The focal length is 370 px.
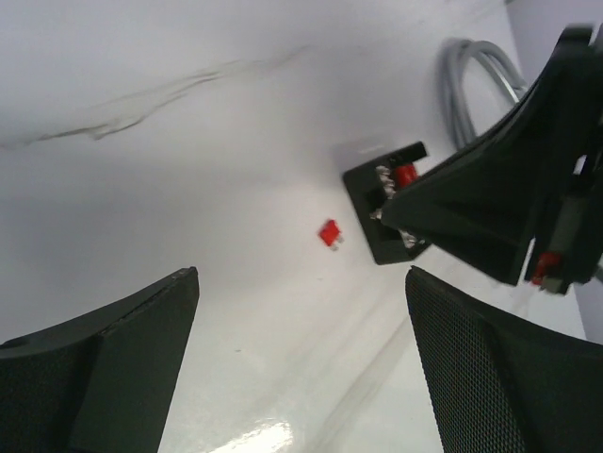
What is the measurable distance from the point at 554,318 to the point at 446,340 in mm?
565

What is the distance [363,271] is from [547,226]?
0.516ft

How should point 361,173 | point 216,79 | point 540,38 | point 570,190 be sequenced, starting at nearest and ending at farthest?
1. point 570,190
2. point 216,79
3. point 361,173
4. point 540,38

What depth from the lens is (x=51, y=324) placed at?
163 millimetres

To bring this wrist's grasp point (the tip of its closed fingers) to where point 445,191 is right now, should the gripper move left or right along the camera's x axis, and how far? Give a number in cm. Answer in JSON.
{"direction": "right", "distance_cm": 7.9}

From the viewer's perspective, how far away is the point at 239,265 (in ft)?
0.749

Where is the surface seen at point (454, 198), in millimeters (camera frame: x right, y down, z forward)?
(77, -15, 184)

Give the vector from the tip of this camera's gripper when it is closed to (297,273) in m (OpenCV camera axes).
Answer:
(0.003, 0.013, 0.105)

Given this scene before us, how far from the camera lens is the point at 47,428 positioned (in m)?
0.072

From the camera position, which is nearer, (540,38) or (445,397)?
(445,397)

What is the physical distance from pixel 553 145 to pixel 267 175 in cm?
16.7

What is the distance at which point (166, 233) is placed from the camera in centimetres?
20.3

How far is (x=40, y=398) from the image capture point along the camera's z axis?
0.224 ft

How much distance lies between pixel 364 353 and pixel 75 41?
0.885ft

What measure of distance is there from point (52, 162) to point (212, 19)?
0.148m

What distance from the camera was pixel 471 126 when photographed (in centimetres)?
42.9

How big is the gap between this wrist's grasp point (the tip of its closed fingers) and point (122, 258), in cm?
9.3

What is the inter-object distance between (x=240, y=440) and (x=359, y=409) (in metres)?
0.098

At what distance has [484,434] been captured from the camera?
3.16 inches

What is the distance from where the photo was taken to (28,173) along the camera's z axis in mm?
168

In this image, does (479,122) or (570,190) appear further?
(479,122)

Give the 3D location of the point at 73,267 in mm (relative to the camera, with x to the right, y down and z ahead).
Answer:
(-107, 19, 172)

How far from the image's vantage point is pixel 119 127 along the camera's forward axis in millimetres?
198

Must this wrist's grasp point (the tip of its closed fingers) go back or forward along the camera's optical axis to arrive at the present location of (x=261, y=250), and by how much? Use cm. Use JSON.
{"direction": "forward", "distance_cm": 9.1}

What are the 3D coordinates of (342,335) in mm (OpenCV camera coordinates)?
(30, 78, 270)

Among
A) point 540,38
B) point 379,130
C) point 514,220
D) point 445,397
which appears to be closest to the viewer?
point 445,397

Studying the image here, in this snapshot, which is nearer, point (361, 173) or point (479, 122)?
point (361, 173)
